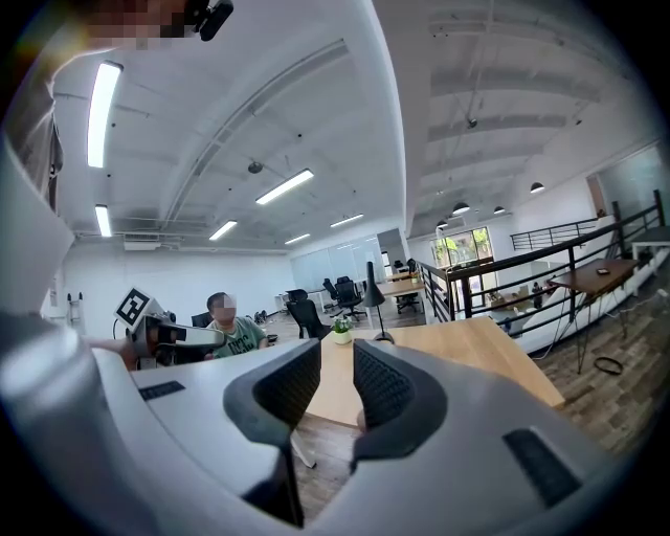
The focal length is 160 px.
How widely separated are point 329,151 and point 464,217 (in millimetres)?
5840

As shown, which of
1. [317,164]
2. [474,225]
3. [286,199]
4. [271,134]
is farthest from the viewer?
[474,225]

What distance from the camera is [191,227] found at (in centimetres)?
367.0

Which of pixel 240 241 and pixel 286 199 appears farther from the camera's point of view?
pixel 240 241

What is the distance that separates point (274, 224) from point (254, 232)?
2.942ft

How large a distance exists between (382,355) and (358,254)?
593.1 centimetres

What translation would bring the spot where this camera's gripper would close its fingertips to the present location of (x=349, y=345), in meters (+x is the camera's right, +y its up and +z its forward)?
(0.098, -0.498, 0.865)

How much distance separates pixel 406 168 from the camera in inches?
55.72

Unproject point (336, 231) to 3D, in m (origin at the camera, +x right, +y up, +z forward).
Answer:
(0.046, 1.251, 6.212)

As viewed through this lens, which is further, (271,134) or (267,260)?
(267,260)

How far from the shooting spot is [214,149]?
170.5 cm

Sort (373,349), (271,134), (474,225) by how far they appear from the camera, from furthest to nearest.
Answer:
(474,225) → (271,134) → (373,349)

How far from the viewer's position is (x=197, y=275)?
395.2cm

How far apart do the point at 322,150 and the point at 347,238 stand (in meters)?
3.646

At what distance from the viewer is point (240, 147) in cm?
207.1

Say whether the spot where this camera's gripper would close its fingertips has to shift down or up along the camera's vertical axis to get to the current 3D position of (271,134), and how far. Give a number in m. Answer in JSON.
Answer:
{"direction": "up", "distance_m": 2.157}

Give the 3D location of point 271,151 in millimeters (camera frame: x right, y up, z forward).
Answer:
(-1167, 2051, 2413)

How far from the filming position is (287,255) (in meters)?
7.354

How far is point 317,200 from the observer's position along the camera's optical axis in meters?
4.846

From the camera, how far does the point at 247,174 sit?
111.06 inches

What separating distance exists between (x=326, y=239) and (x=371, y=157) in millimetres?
3695

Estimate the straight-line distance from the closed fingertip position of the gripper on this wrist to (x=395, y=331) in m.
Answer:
1.085

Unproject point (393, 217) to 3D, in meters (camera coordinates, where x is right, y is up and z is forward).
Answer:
(2.137, 1.703, 5.518)

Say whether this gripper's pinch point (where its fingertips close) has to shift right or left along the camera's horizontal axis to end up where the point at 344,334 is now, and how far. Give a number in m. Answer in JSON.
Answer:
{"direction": "right", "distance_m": 0.073}

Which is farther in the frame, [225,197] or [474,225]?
[474,225]

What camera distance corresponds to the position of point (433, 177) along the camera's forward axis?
12.967 ft

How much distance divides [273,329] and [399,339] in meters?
4.355
